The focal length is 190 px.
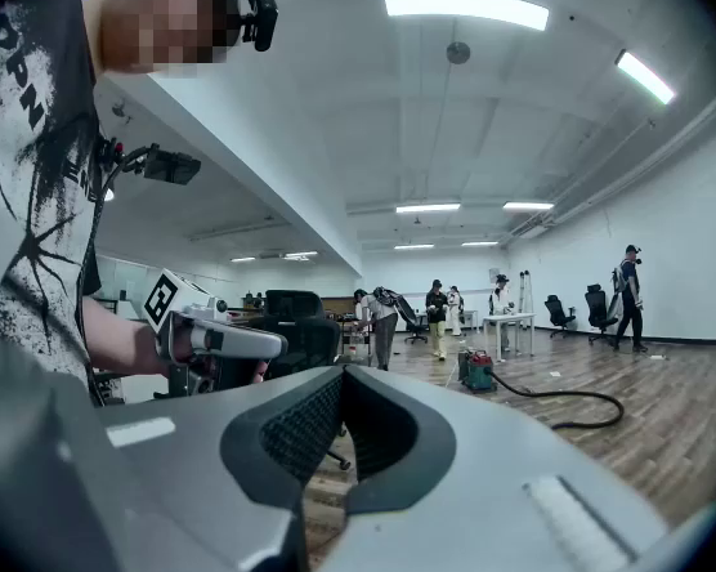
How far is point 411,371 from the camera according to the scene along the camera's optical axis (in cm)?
300.0

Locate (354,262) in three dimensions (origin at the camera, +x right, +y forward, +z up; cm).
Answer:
(-8.9, 548.4, 67.3)

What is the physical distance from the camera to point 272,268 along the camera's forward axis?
6.055 m

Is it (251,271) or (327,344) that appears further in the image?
(251,271)

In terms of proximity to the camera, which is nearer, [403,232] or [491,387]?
[491,387]

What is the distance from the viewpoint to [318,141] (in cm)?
266.2

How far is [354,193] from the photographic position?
422.1cm

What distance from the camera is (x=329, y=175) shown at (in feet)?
10.801

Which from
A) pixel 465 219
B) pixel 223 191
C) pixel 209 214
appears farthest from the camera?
pixel 465 219

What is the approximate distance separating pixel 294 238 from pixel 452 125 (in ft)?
16.081

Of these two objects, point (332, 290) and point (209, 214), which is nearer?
point (209, 214)

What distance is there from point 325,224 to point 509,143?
3.588 meters

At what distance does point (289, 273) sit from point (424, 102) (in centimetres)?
556.0

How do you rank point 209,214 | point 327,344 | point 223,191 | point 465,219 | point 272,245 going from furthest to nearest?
point 272,245 → point 465,219 → point 209,214 → point 223,191 → point 327,344

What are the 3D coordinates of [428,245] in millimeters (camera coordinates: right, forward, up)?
(2208, 5902, 1252)

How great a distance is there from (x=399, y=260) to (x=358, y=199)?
8.493 feet

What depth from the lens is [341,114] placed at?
223.0 centimetres

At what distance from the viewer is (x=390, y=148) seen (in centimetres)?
292.1

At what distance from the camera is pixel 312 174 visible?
8.493ft

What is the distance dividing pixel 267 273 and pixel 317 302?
18.915 feet

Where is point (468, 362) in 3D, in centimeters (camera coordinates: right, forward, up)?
(136.1, 220.2, -95.6)

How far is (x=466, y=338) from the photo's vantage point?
5035 mm

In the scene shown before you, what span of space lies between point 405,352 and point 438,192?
3.708m
